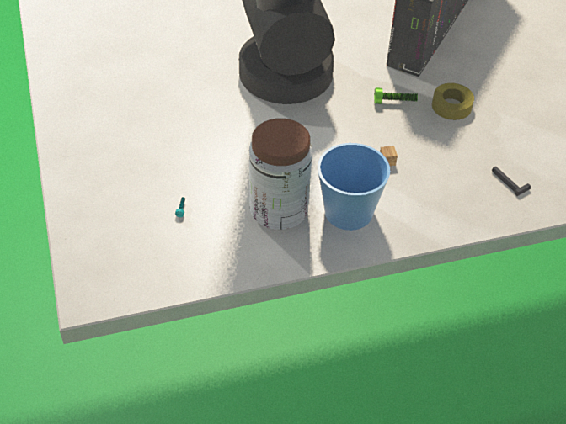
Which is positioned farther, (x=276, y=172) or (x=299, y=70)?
(x=299, y=70)

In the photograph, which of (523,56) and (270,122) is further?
(523,56)

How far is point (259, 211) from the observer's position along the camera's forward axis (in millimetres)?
1039

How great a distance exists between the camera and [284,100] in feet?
3.93

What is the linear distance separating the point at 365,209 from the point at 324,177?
0.07m

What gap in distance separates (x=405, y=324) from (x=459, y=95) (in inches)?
27.29

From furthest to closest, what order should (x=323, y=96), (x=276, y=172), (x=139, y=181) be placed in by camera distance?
(x=323, y=96)
(x=139, y=181)
(x=276, y=172)

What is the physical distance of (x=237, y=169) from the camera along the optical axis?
1124 millimetres

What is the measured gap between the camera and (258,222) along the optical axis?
3.470 ft

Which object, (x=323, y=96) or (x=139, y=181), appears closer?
(x=139, y=181)

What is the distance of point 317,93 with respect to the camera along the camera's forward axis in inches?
47.57

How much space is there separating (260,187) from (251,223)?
0.243 ft

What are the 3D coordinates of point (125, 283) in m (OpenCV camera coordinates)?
(-0.181, 0.083, 1.001)

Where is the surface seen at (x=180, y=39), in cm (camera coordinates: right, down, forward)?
(-15.3, -25.9, 129.7)

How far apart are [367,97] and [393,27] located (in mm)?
104

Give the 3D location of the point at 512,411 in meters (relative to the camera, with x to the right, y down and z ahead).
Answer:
(0.441, 0.384, 1.655)

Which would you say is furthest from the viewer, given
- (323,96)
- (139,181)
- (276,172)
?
(323,96)

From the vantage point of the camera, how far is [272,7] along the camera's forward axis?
1.12 metres

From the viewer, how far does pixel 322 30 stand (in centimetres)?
113.3

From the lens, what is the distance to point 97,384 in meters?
1.68

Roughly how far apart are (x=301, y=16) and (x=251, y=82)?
0.439 feet

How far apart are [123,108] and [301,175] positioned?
0.33 meters

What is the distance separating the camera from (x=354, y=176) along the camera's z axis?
42.37 inches
